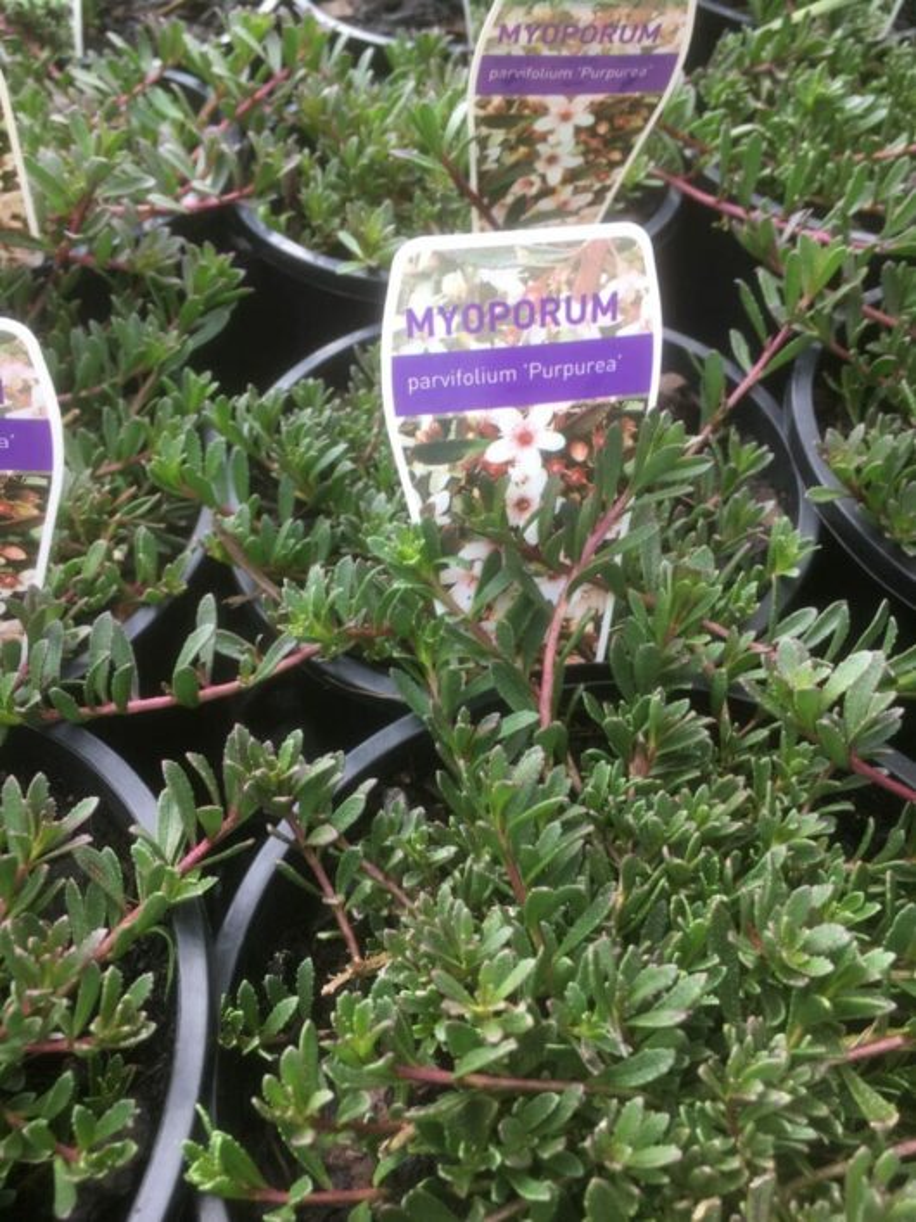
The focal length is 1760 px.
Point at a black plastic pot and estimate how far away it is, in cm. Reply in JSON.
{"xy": [674, 358], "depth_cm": 50.6}
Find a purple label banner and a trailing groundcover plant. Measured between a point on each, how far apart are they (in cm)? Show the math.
Purple label banner: pixel (521, 375), depth ≈ 38.8 cm
Trailing groundcover plant: pixel (358, 507), depth ≈ 44.3 cm
Difference in the image plane ≈ 4.7 cm
Depth difference = 44.3 − 38.8 = 5.5 cm
Distance = √(difference in the image plane² + depth difference²) = √(4.7² + 5.5²) = 7.2 cm
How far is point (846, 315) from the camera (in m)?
0.472
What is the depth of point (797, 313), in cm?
45.3
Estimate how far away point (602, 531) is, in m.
0.387
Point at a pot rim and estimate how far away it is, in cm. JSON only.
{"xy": [379, 279], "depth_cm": 50.8}
